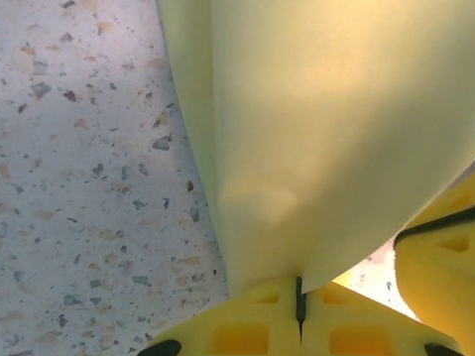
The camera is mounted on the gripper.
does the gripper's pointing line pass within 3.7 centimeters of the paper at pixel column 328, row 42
No.

